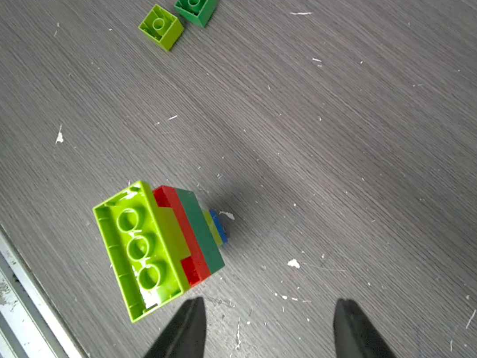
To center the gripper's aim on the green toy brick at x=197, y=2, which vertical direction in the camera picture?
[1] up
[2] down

1

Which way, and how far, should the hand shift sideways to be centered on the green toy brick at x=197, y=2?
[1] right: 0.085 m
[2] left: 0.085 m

2

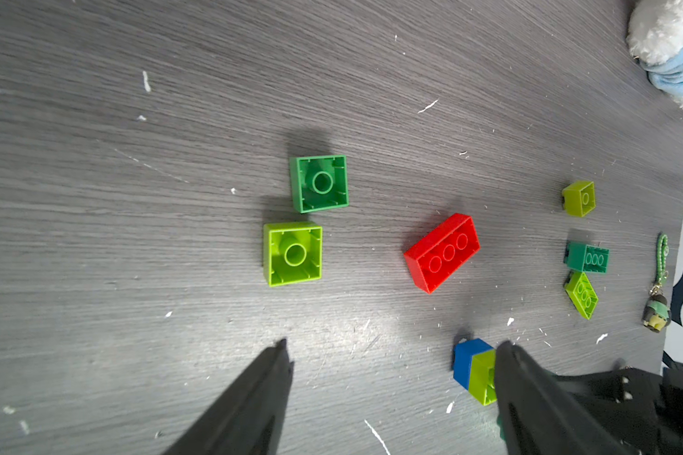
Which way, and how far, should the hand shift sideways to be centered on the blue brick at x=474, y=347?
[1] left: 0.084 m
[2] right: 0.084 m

2

